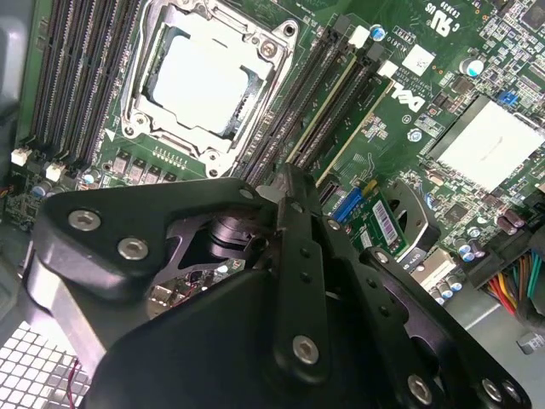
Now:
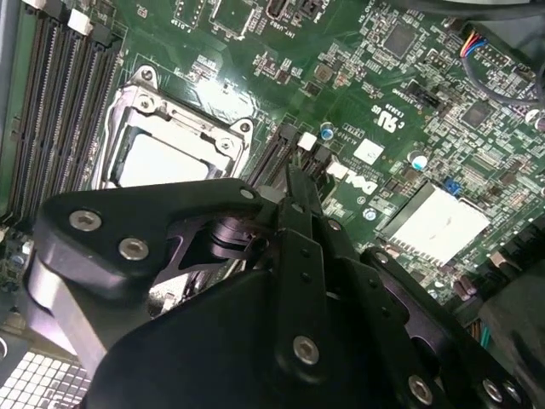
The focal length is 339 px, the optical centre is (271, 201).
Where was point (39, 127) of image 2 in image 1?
[68, 32]
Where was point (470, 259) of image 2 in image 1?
[517, 190]
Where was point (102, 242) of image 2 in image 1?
on the gripper
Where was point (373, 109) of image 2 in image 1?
[427, 8]
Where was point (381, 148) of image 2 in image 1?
[431, 56]
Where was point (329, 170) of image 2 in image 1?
[381, 71]
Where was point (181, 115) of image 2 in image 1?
[223, 13]
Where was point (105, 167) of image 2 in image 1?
[136, 80]
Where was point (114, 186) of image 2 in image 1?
[146, 102]
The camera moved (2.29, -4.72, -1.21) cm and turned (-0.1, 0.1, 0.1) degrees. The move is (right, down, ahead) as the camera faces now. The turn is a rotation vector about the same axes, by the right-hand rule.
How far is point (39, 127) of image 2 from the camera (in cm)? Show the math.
In image 1: (68, 32)
Lens distortion: small
With the camera's turn undone = (68, 32) rotated by (0.1, -0.1, -0.1) degrees = (67, 31)
Parallax in y = 31 - 127 = -96 px
Pixels from centre = 31 - 201 = -170 px
Depth = (focal length · move down - pixels from centre · move ahead) / parallax = (339 · (-4.72) - (-170) · (-1.21)) / (-96) = (-1600.08 - 205.7) / (-96) = -1805.78 / (-96) = 18.8 cm
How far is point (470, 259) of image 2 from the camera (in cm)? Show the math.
In image 1: (517, 190)
Lens distortion: small
With the camera's turn undone = (517, 190) rotated by (0.1, -0.1, -0.1) degrees = (516, 189)
Parallax in y = 189 - 259 = -70 px
Pixels from centre = 189 - 201 = -12 px
Depth = (focal length · move down - pixels from centre · move ahead) / parallax = (339 · (-4.72) - (-12) · (-1.21)) / (-70) = (-1600.08 - 14.52) / (-70) = -1614.6 / (-70) = 23.1 cm
